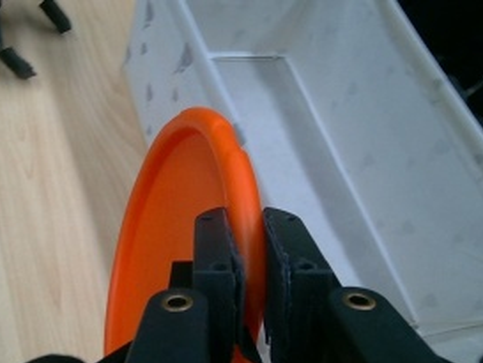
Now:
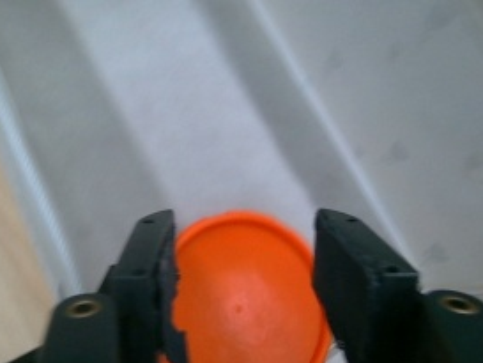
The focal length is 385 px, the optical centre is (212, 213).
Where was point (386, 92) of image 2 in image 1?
[403, 187]
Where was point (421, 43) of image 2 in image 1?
[429, 160]
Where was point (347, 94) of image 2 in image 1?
[375, 183]
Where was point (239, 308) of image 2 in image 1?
hidden
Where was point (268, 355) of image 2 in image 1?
hidden
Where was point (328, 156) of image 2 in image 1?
[357, 224]
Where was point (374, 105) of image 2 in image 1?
[394, 193]
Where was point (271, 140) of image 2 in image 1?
[320, 207]
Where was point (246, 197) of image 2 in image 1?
hidden
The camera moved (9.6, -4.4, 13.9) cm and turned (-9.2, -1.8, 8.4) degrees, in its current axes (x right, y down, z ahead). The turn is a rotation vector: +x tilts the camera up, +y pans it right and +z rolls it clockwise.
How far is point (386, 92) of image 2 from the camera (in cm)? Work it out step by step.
Same point in image 1: (403, 187)
Lens distortion: small
Corrected for the turn = (403, 187) rotated by (9.2, 1.8, -8.4) degrees = (414, 93)
Shift in x = 414 - 386 = 28 px
Pixels from centre = 414 - 212 = 202 px
Depth = (focal length * move right - pixels from centre * move ahead) / shift = (385 * 9.6 - 202 * 13.9) / 28 = (3696 - 2807.8) / 28 = 888.2 / 28 = 31.7 cm
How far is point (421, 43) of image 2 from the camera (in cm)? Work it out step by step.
Same point in image 1: (429, 160)
Lens distortion: small
Corrected for the turn = (429, 160) rotated by (9.2, 1.8, -8.4) degrees = (440, 59)
Shift in x = 440 - 421 = 19 px
Pixels from centre = 440 - 212 = 228 px
Depth = (focal length * move right - pixels from centre * move ahead) / shift = (385 * 9.6 - 228 * 13.9) / 19 = (3696 - 3169.2) / 19 = 526.8 / 19 = 27.7 cm
